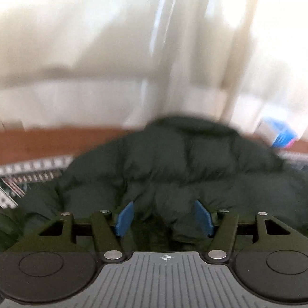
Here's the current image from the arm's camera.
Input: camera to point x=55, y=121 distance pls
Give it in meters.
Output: 0.368 meters
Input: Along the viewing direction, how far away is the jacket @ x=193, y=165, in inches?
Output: 11.1 inches
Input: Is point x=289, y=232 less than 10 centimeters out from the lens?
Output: yes
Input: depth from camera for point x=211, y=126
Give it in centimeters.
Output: 32.5 centimeters
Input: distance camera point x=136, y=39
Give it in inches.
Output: 11.1 inches
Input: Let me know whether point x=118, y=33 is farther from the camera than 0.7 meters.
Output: no
